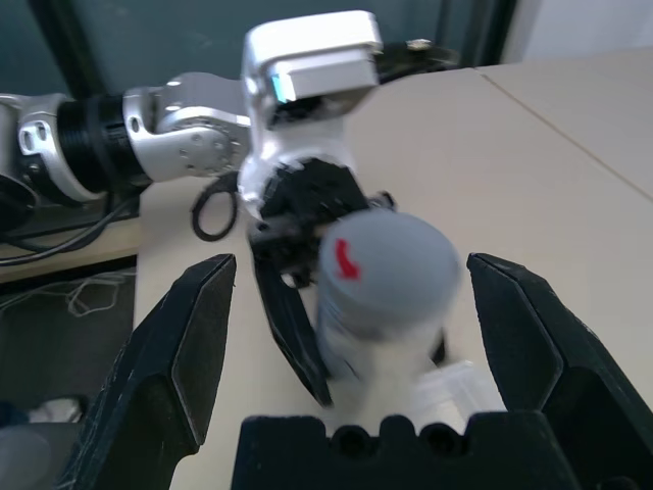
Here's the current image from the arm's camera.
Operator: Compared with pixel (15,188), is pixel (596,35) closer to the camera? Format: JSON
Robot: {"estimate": false}
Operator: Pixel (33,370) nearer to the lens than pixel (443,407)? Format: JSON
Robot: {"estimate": false}
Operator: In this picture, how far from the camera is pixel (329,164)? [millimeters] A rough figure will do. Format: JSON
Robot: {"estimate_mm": 216}
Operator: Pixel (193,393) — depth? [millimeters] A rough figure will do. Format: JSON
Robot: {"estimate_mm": 87}
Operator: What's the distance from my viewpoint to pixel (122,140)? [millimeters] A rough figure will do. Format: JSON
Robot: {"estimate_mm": 265}
